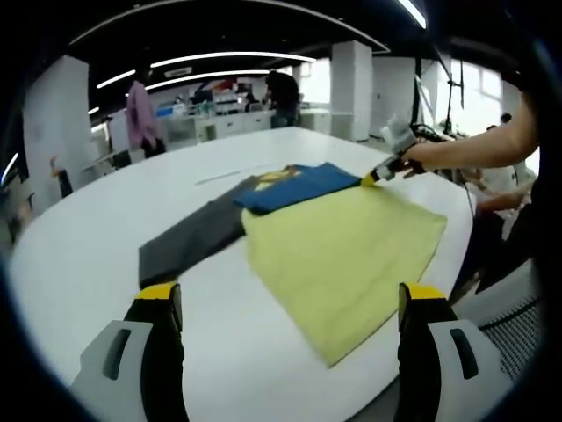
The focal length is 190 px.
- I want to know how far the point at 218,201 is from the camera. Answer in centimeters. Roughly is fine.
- 38 cm
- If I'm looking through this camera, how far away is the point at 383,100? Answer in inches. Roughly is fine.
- 148 in
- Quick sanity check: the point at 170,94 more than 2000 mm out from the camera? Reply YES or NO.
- YES
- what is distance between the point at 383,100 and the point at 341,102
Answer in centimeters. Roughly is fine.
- 120 cm
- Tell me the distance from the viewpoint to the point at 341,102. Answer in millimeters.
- 3810 mm
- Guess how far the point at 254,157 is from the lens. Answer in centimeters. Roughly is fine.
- 64 cm
